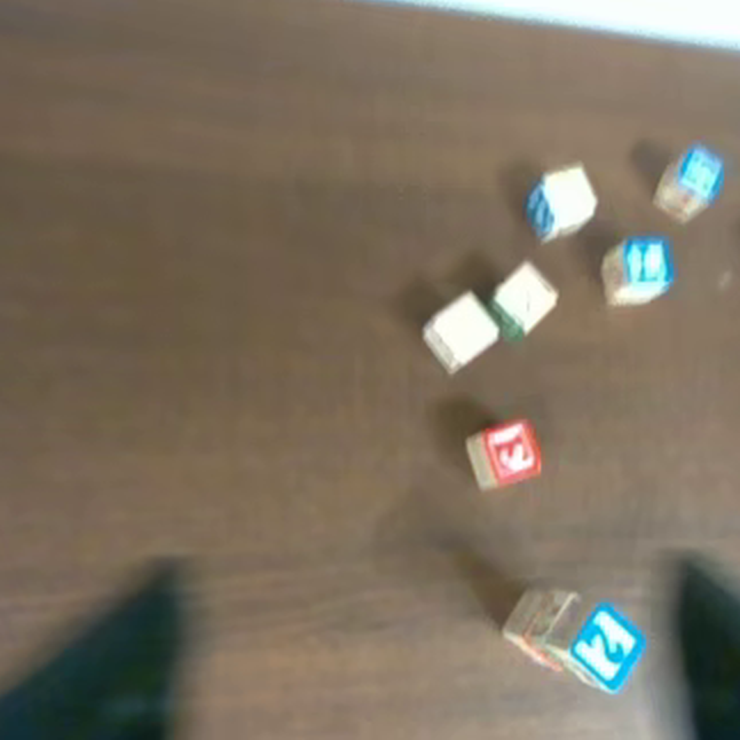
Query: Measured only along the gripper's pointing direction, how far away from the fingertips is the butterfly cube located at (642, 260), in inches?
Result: 15.1 inches
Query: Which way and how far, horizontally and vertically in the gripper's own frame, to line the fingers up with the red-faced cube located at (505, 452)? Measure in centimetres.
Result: 4.1 centimetres to the right, 17.8 centimetres down
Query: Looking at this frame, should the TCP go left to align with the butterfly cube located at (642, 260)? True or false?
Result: false
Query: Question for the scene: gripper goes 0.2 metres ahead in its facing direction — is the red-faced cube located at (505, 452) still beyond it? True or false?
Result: true
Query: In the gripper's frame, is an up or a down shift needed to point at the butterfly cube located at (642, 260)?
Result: down
